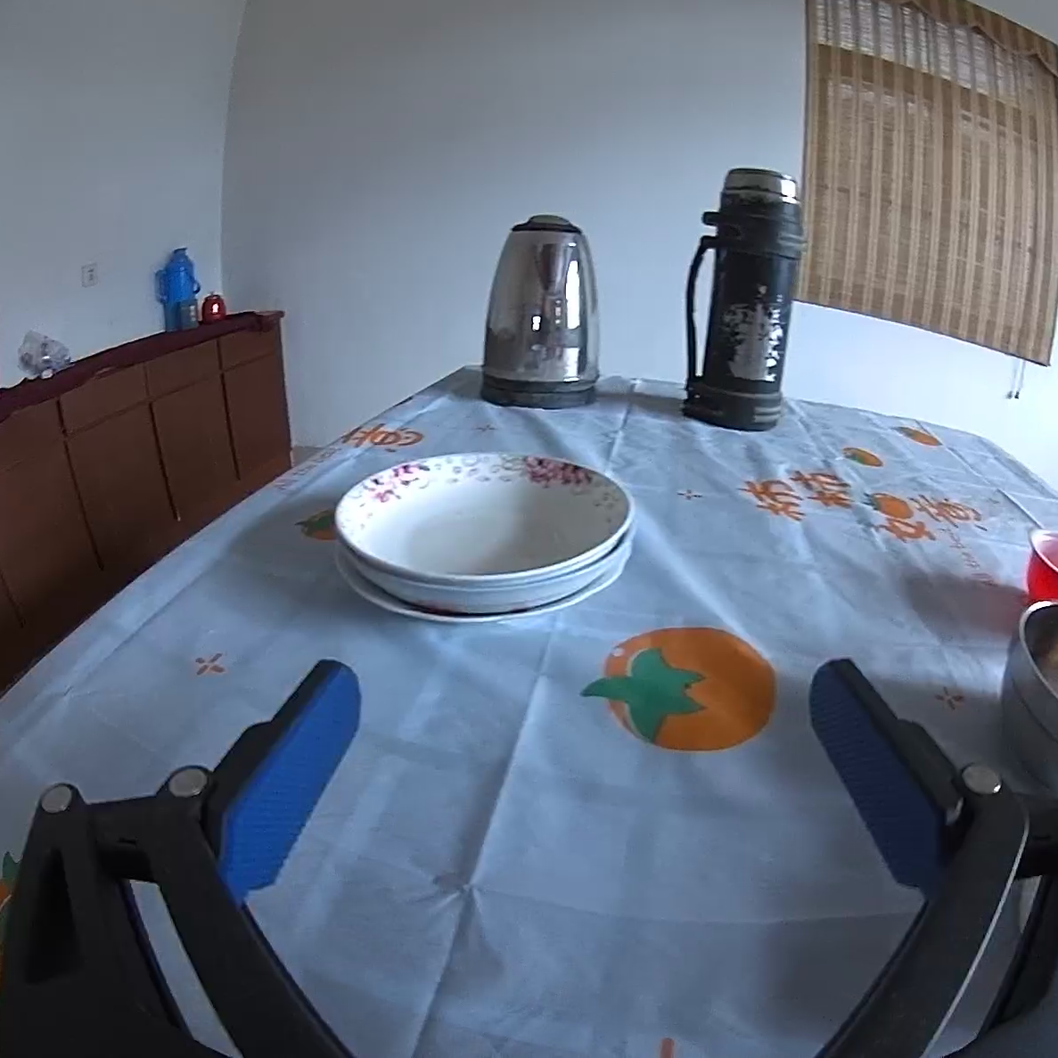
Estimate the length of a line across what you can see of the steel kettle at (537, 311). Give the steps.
Actual span ≈ 14.4 cm
Endpoints: (488, 308), (598, 315)
Span in pixels = √((598 − 488)² + (315 − 308)²) = 110 px
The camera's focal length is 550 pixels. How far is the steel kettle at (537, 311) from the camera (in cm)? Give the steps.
Depth = focal length × actual span ÷ span in pixels = 550 × 14.4 ÷ 110 = 72.0 cm
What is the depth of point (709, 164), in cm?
158.6
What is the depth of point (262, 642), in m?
0.257
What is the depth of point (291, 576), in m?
0.316
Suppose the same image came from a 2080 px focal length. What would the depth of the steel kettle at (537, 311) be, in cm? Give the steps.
Depth = focal length × actual span ÷ span in pixels = 2080 × 14.4 ÷ 110 = 272.3 cm
